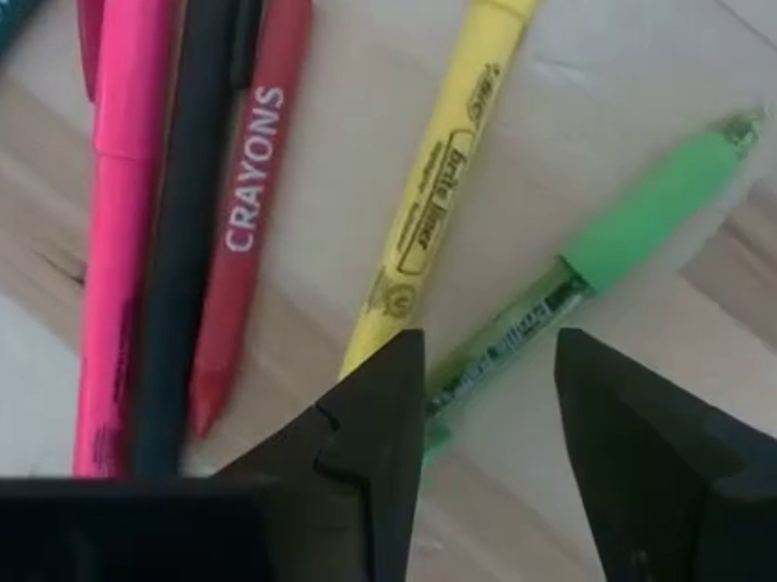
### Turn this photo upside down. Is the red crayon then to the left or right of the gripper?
right

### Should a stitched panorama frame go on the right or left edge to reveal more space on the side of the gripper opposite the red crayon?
right

